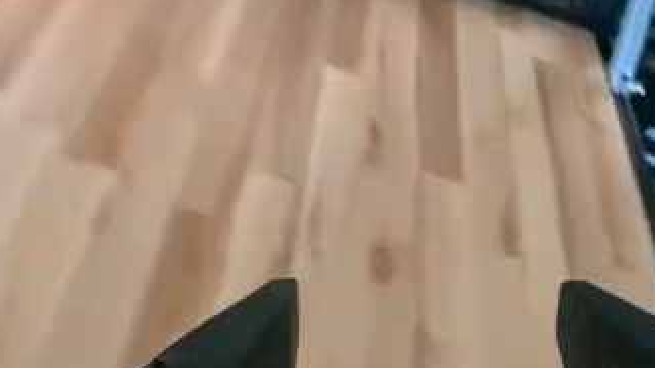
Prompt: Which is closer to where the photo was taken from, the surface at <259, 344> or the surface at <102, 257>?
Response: the surface at <259, 344>

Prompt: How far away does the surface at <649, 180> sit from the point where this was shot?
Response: ~62.0cm

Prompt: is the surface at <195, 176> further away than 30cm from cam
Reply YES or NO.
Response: YES

